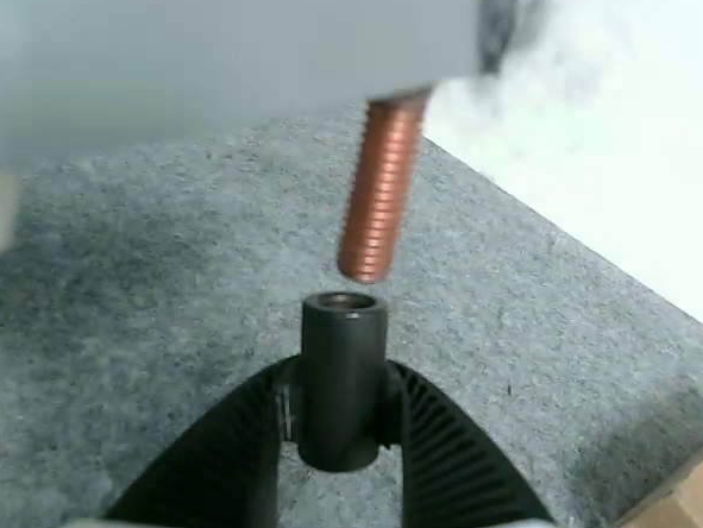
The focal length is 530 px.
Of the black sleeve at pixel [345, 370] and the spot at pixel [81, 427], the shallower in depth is the black sleeve at pixel [345, 370].
